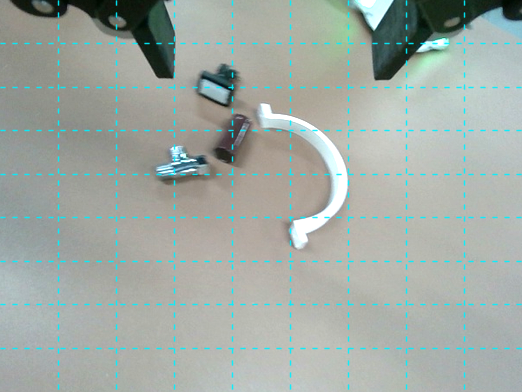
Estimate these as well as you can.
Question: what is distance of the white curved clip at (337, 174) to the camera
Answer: ~45.1cm

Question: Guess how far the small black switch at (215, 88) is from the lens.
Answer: ~45.0cm

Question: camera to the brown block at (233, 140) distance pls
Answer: ~42.3cm

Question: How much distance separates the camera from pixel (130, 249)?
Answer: ~36.0cm

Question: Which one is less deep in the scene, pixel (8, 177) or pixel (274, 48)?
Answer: pixel (8, 177)

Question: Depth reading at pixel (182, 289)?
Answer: ~35.7cm

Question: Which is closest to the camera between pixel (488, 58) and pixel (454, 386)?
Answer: pixel (454, 386)

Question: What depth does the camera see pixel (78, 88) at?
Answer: ~42.4cm

